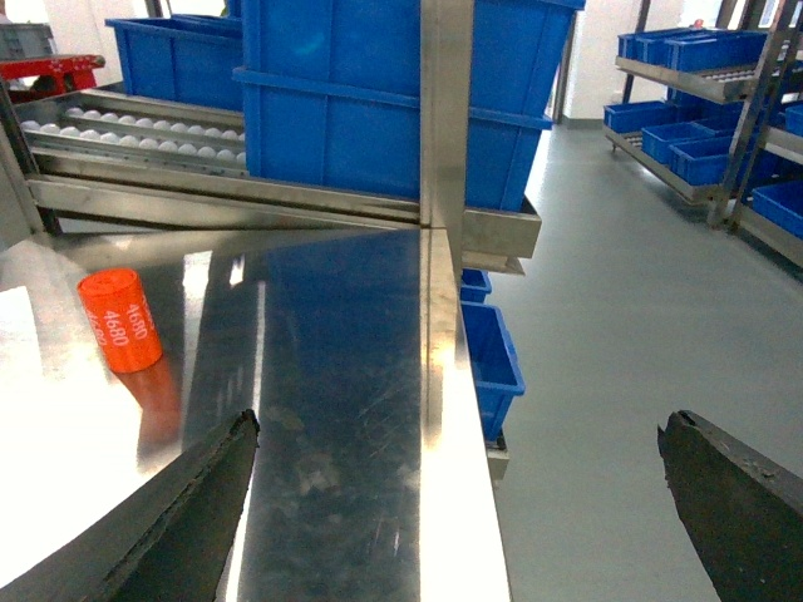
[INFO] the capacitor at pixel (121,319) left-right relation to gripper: left
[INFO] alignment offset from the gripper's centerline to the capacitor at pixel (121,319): left by 0.26 m; down by 0.15 m
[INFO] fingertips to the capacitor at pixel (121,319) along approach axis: 0.28 m
